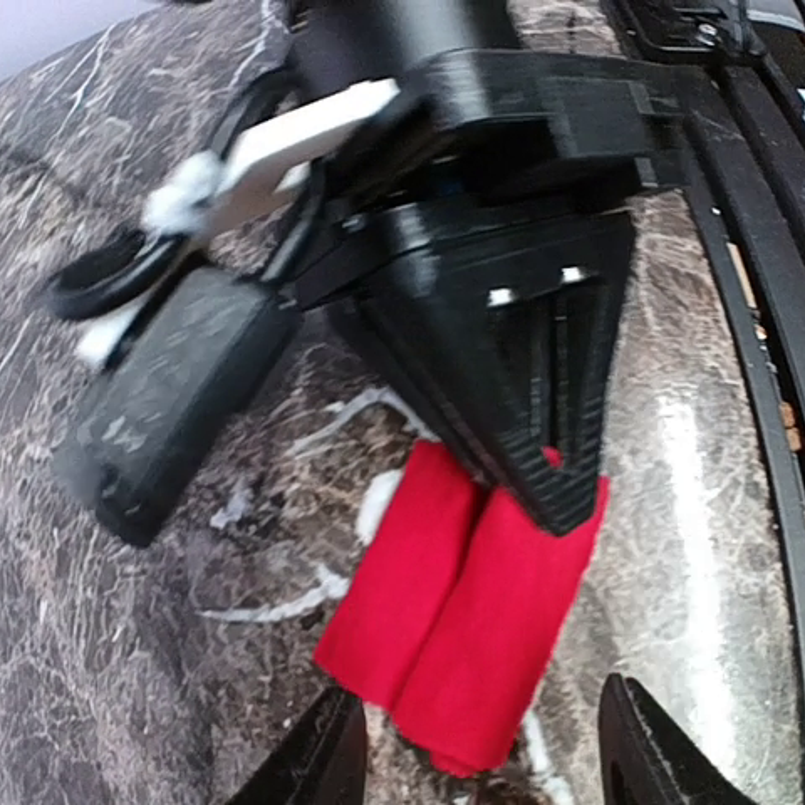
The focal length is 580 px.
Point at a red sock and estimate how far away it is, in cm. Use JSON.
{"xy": [462, 705], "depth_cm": 12.1}
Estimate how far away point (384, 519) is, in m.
0.161
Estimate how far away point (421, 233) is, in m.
0.101
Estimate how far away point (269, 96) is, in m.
0.089
